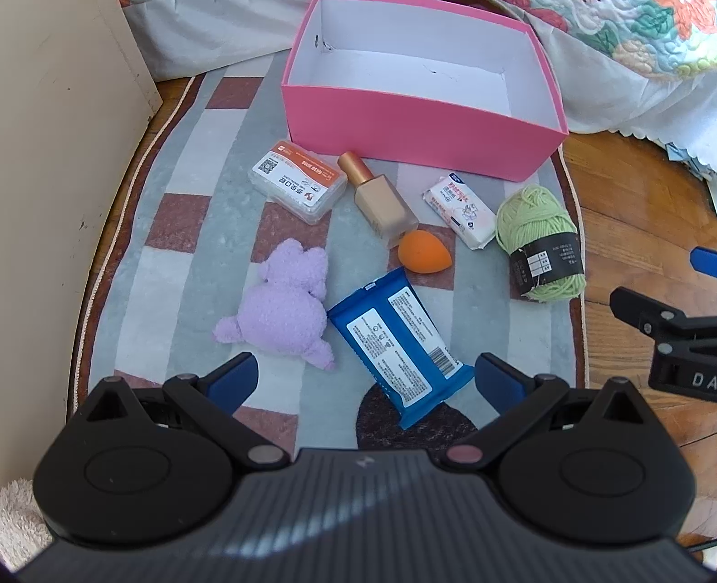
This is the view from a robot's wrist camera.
i need the depth for the purple plush at (287,308)
Answer in centimetres. Format: JSON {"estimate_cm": 27.5}
How far is the orange label at (309,165) from me, looking through this camera in centimetres? Format: JSON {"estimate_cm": 32.1}
please estimate depth for the blue wipes pack at (399,342)
Answer in centimetres. Format: JSON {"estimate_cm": 29.2}
Find the depth of the empty pink box at (419,129). Answer in centimetres. Format: JSON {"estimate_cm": 29.9}
Along the viewing direction, how far away is the foundation bottle at (383,204) in centimetres? Format: JSON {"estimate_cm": 31.5}
Report the depth value at the white tissue pack at (460,211). Answer in centimetres. Format: JSON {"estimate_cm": 33.0}
